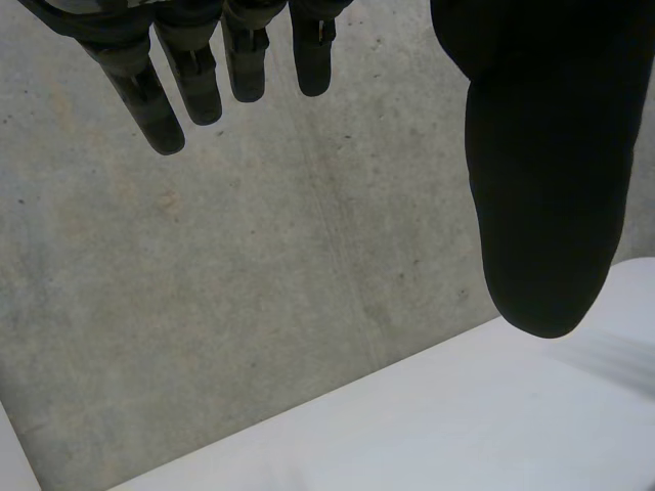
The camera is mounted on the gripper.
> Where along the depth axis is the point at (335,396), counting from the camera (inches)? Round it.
28
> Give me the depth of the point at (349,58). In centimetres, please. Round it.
71
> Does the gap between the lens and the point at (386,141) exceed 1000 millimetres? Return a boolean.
false
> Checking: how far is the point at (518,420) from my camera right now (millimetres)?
493
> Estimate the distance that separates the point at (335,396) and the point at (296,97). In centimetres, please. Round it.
52
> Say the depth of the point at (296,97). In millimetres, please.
687
